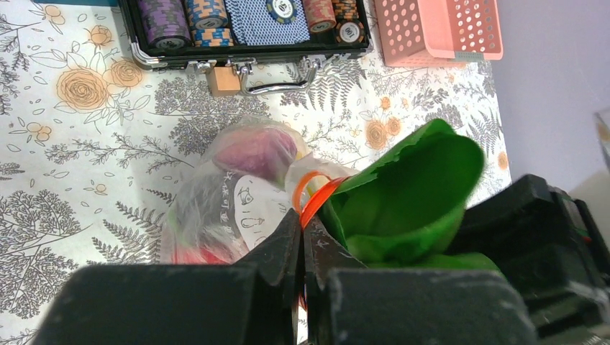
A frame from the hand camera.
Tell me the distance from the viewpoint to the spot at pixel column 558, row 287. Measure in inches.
Around 5.0 inches.
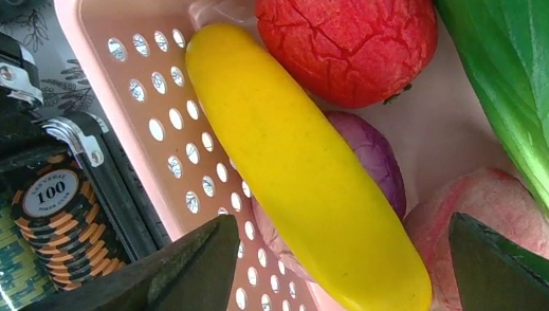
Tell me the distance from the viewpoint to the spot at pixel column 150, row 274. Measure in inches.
Around 3.8 inches.
